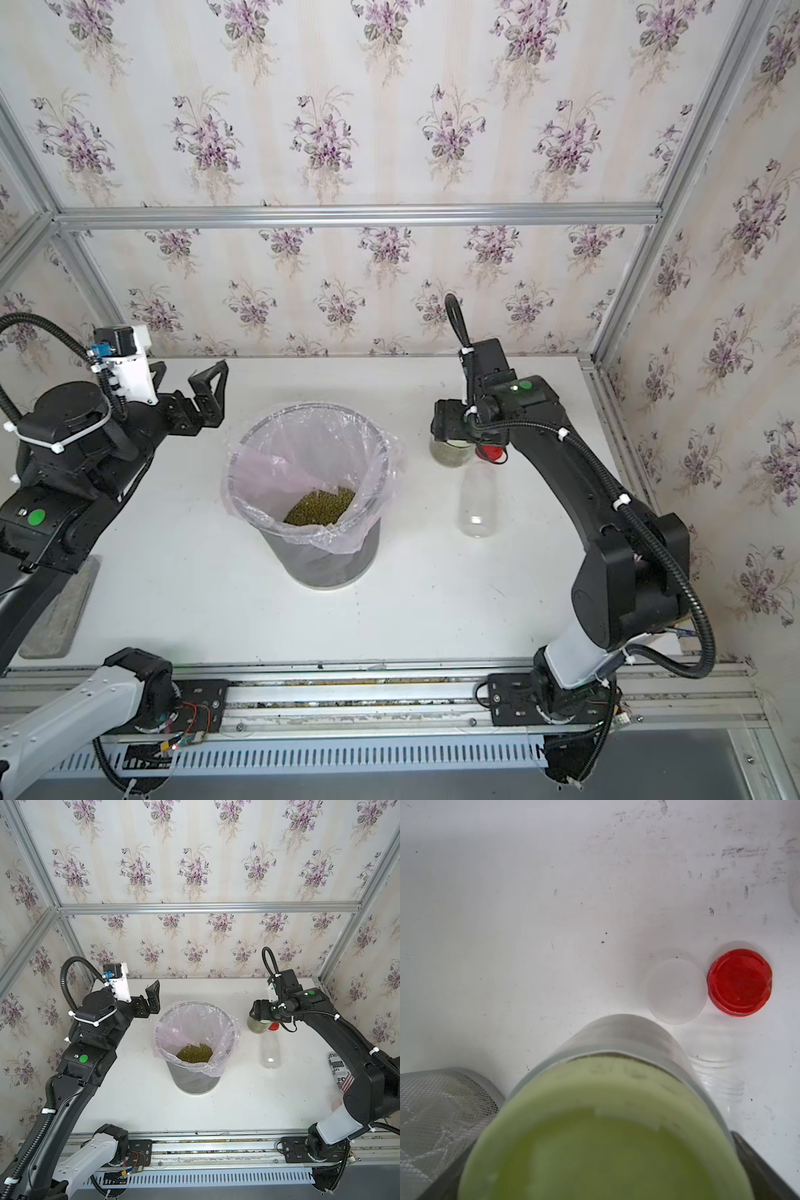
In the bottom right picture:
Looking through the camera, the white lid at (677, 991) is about 11 inches away.
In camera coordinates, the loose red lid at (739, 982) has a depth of 10 inches.
